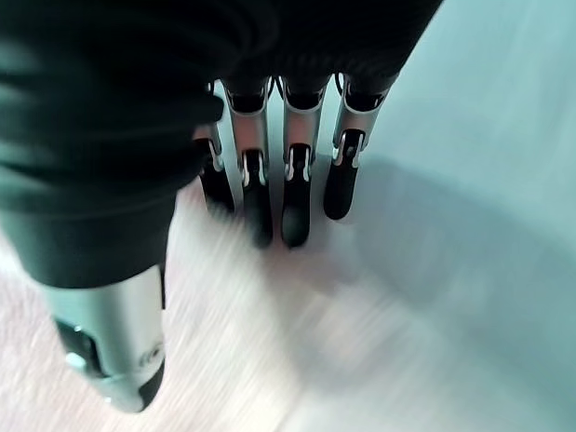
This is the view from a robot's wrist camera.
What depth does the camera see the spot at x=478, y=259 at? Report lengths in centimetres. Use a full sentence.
The spot at x=478, y=259 is at a depth of 16.7 cm.
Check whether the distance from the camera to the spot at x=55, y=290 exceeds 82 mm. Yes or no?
no
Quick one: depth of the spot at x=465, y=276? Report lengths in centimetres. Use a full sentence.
Along the camera's viewing axis, the spot at x=465, y=276 is 16.6 cm out.
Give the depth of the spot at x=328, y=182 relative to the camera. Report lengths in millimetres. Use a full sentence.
The estimated depth of the spot at x=328, y=182 from the camera is 158 mm.
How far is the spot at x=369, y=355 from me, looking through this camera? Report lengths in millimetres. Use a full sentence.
From the viewpoint of this photo, the spot at x=369, y=355 is 157 mm away.
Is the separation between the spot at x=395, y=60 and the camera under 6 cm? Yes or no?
no
